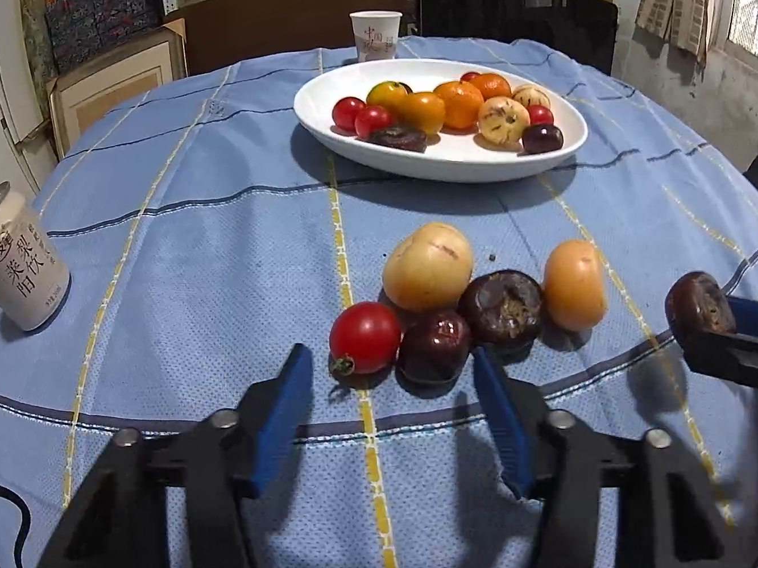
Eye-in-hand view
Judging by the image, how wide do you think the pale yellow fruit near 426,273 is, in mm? About 34 mm across.
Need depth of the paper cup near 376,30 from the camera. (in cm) It's roughly 39.5 cm from the lens.
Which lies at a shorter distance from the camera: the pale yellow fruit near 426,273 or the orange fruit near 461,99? Pretty sure it's the pale yellow fruit.
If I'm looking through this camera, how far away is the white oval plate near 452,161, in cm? Its depth is about 19.0 cm.
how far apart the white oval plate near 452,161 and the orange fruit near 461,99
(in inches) 4.1 in
